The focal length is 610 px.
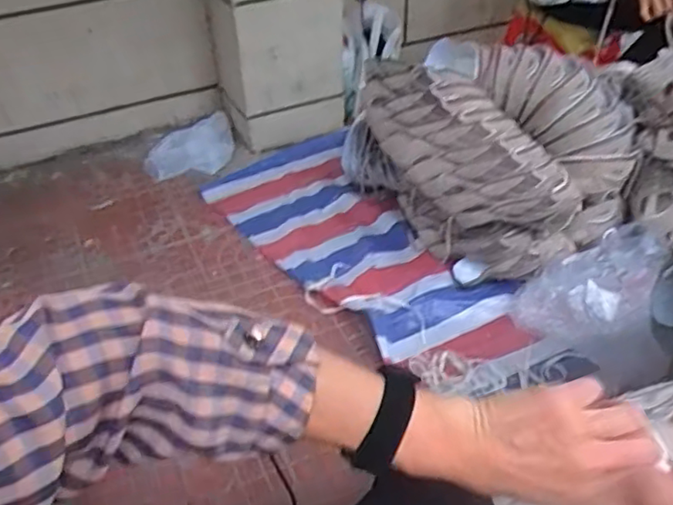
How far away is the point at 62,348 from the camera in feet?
0.95

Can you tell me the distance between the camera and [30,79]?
1.56 meters

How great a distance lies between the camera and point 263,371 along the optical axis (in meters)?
0.33

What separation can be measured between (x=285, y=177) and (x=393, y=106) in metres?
0.46

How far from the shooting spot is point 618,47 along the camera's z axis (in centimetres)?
178.7

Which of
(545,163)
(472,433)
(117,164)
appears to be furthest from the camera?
(117,164)

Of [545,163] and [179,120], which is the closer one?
[545,163]

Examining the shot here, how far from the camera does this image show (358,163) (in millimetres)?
1494

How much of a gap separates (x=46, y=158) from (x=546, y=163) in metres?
1.28

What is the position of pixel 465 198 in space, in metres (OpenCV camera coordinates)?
(0.246, -0.104, 1.182)

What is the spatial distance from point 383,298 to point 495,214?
0.925 ft

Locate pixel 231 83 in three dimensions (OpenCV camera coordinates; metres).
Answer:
(-0.293, -0.472, 1.696)

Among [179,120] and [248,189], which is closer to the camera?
[248,189]

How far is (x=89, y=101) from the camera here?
1.65 meters

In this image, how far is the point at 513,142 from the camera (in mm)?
1175

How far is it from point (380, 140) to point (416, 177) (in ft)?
0.40

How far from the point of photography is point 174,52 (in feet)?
5.33

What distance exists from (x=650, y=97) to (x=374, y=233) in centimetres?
63.9

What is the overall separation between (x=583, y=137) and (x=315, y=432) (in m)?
1.07

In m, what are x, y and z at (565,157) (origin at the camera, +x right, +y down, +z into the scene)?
(0.459, -0.190, 1.247)

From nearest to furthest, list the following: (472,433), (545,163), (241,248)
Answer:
(472,433), (545,163), (241,248)

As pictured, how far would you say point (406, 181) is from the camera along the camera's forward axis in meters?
1.30
